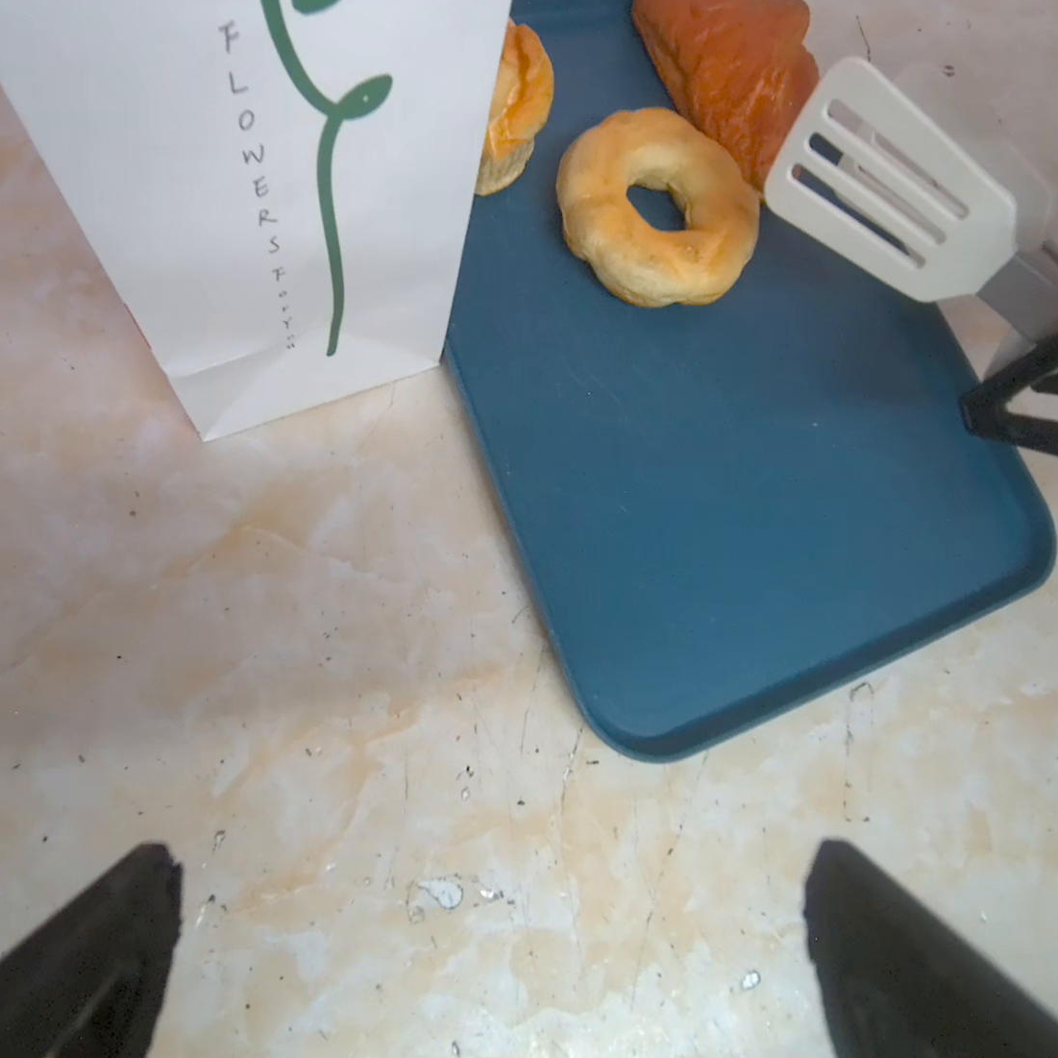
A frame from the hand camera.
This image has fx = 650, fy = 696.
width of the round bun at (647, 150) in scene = 0.100 metres.
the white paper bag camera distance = 0.147 metres.
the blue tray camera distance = 0.309 metres.
